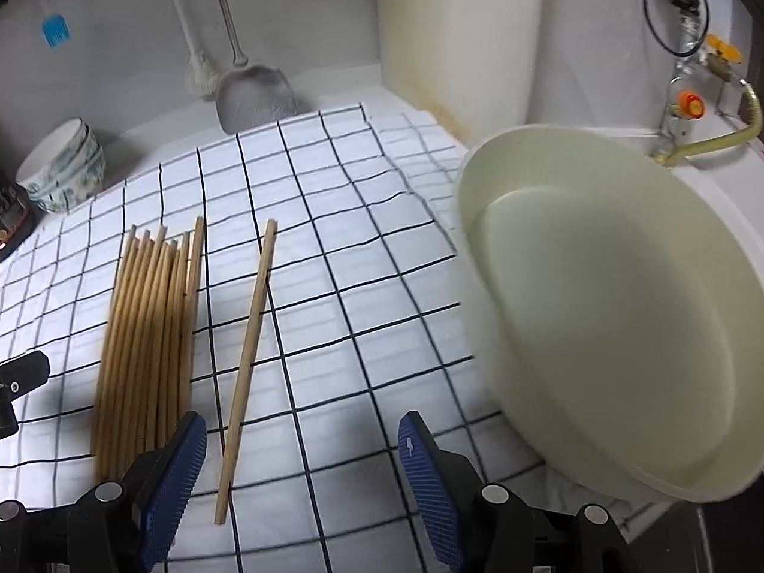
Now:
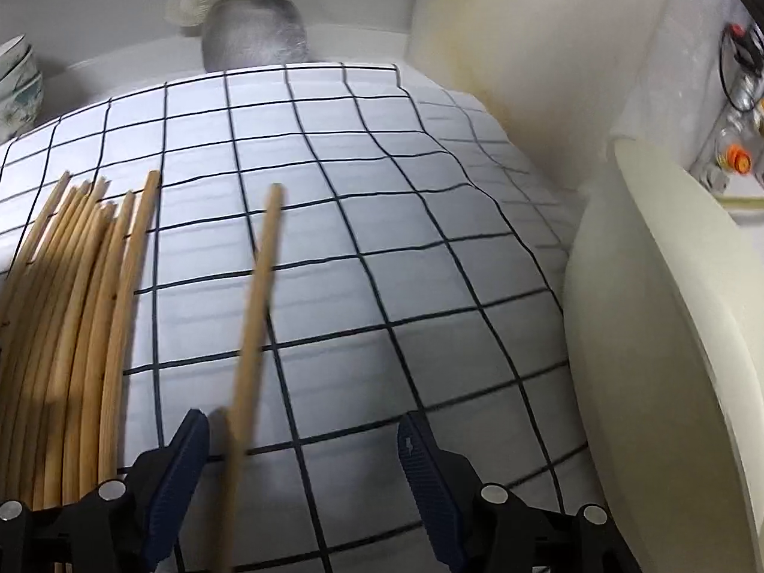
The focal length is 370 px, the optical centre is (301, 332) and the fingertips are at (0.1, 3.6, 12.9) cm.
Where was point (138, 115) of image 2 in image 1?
[183, 175]
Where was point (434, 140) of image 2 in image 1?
[389, 161]
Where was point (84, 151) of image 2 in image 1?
[150, 205]
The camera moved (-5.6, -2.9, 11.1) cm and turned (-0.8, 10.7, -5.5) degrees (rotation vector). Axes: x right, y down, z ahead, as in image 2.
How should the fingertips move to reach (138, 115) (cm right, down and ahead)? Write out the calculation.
Match in image 1: (183, 175)
Lens distortion: too large to triangulate
Depth: about 22.0 cm
Right of the camera: about -12.1 cm
Down from the camera: about -16.2 cm
Offset = (right, down, depth) - fingertips = (-12.1, -16.2, 22.0) - (0.1, 3.6, 12.9) = (-12.2, -19.8, 9.1) cm
Between the fingers? no
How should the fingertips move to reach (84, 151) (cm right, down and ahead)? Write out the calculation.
Match in image 1: (150, 205)
Lens distortion: too large to triangulate
Depth: about 20.8 cm
Right of the camera: about -15.6 cm
Down from the camera: about -13.1 cm
Offset = (right, down, depth) - fingertips = (-15.6, -13.1, 20.8) - (0.1, 3.6, 12.9) = (-15.7, -16.7, 7.9) cm
Between the fingers? no
